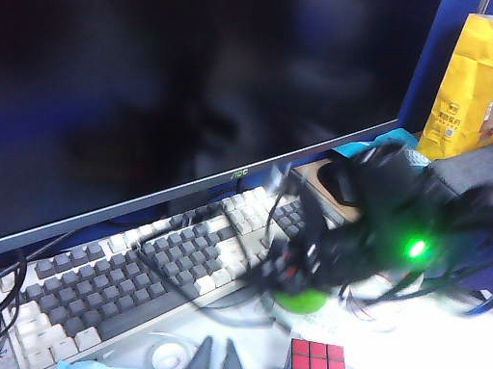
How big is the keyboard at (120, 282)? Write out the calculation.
Real size ≈ 35.4 cm
Opposite edges: (10, 336), (267, 212)
Size in the image = √((267 − 10)² + (336 − 212)²) = 285 px
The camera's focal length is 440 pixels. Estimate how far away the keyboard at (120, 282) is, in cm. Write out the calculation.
Distance = focal length × real size ÷ size in the image = 440 × 35.4 ÷ 285 = 54.7 cm
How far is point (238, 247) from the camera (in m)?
0.602
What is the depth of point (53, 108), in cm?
33.1
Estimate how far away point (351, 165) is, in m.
0.379
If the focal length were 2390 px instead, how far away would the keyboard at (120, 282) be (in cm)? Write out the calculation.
Distance = focal length × real size ÷ size in the image = 2390 × 35.4 ÷ 285 = 296.9 cm
